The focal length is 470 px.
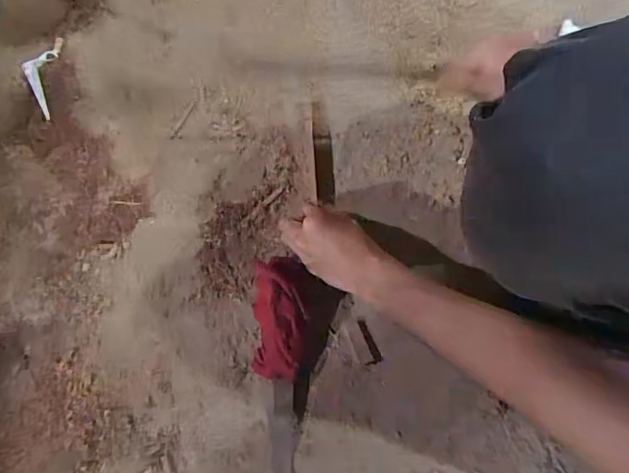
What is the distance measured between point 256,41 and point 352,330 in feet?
1.395

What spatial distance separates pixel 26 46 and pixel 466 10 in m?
0.651

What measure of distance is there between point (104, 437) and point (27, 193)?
318 millimetres

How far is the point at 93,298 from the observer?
55.7cm

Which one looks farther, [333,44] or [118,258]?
[333,44]

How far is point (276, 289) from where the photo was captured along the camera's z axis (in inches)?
19.12

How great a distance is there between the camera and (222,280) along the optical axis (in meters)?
0.556

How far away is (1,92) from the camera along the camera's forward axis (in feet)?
2.101

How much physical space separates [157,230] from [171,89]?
205 millimetres

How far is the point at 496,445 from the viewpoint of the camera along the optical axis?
1.685 ft

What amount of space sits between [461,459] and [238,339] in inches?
10.45

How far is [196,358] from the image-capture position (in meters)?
0.537

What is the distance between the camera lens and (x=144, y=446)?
51.3 cm

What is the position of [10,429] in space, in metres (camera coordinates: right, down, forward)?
(-0.327, 0.207, 0.513)

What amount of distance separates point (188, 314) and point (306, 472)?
0.210 metres

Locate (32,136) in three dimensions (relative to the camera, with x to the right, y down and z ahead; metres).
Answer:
(-0.376, -0.134, 0.612)

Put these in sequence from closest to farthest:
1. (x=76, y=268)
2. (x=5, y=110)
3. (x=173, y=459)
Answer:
(x=173, y=459) → (x=76, y=268) → (x=5, y=110)

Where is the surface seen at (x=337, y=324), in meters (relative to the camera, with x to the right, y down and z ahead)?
(0.026, 0.099, 0.544)

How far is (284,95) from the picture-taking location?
2.074 feet

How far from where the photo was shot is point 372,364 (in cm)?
53.6

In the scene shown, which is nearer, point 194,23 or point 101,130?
point 101,130

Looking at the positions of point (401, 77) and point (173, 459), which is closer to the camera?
point (173, 459)

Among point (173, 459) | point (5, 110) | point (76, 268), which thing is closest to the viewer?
point (173, 459)
